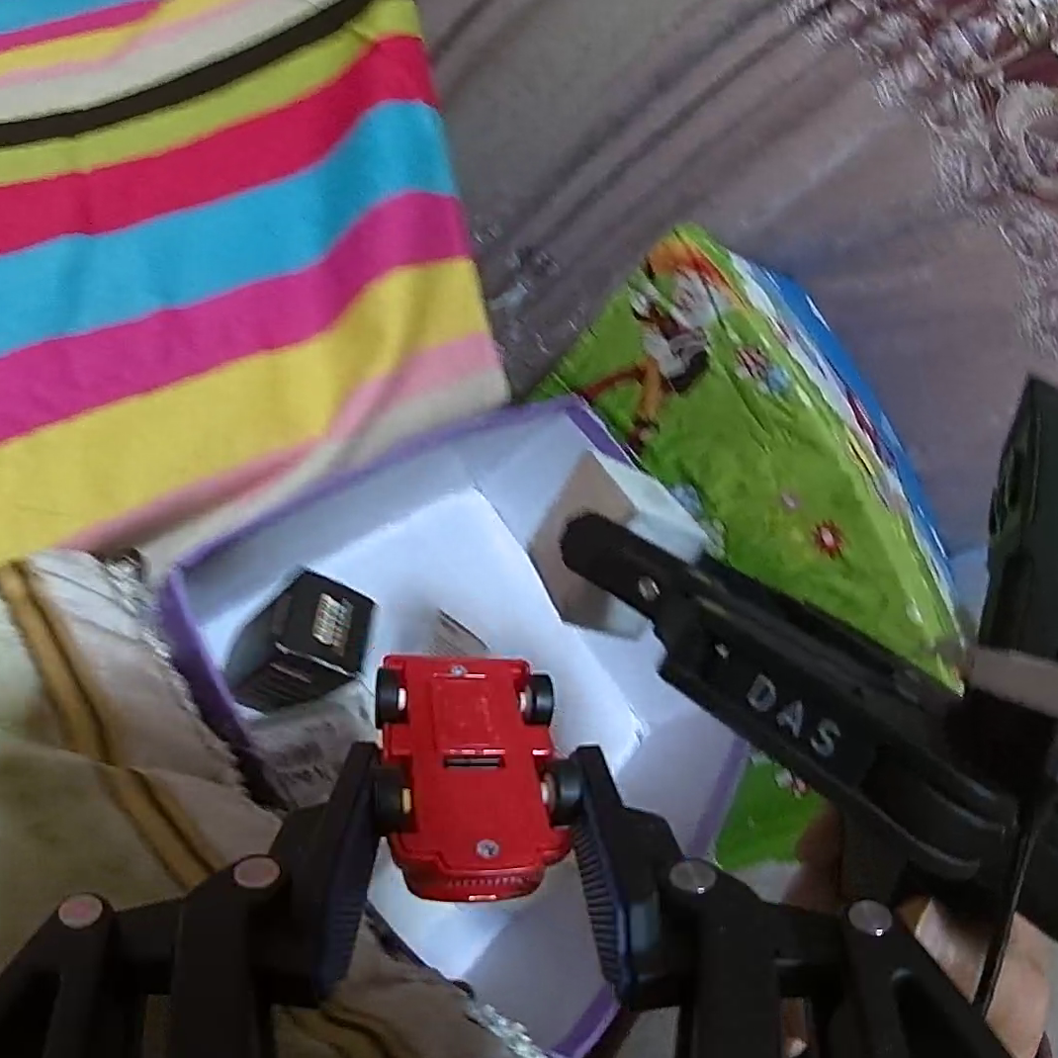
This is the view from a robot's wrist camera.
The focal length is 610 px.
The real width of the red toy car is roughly one inch.
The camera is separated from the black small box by nine inches.
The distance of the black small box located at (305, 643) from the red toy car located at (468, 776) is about six inches.
